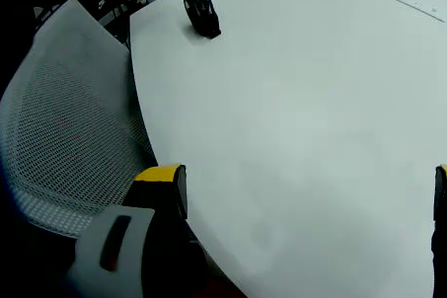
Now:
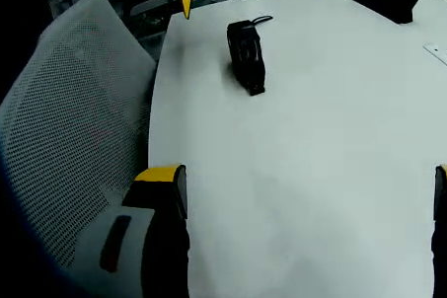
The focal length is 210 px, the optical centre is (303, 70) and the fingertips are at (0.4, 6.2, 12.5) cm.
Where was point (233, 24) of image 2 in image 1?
out of view
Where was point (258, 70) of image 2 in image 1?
[213, 21]
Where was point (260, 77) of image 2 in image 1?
[216, 23]
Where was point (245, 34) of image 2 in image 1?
out of view
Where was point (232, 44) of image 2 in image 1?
[189, 6]
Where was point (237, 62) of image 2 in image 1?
[195, 18]
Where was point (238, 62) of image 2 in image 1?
[196, 18]
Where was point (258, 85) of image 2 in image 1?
[215, 30]
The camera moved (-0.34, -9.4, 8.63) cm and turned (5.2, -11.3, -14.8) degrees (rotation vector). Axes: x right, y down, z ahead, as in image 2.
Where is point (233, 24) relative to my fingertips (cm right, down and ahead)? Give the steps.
Same point in image 1: out of view, so can't triangulate
Depth by eye ~ 31.7 cm
Right of the camera ~ -11.3 cm
Down from the camera ~ -7.4 cm
From the fingertips = (right, down, depth) - fingertips = (-11.3, -7.4, 31.7) - (0.4, 6.2, 12.5) = (-11.7, -13.6, 19.2) cm
Would the fingertips close on that exact spot? no
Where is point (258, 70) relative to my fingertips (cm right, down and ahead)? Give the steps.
Same point in image 1: (213, 21)
Lens distortion: too large to triangulate
Depth by eye ~ 30.7 cm
Right of the camera ~ -6.8 cm
Down from the camera ~ 0.0 cm
From the fingertips = (right, down, depth) - fingertips = (-6.8, 0.0, 30.7) - (0.4, 6.2, 12.5) = (-7.2, -6.2, 18.2) cm
Would the fingertips close on that exact spot? no
